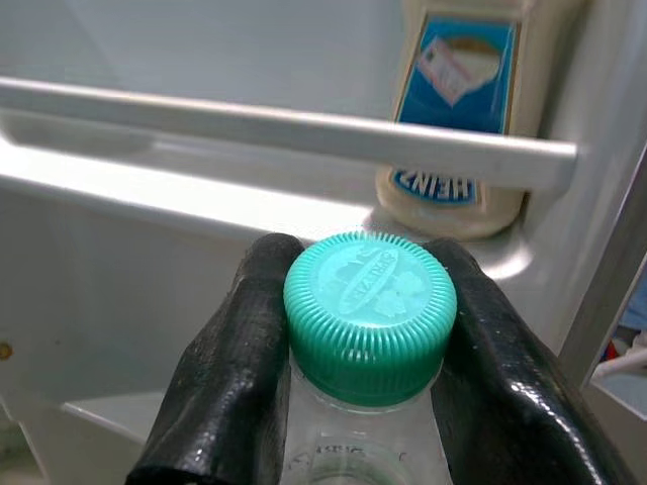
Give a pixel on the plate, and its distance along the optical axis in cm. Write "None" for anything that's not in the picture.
None
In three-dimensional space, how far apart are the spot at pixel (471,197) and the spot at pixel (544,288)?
4.2cm
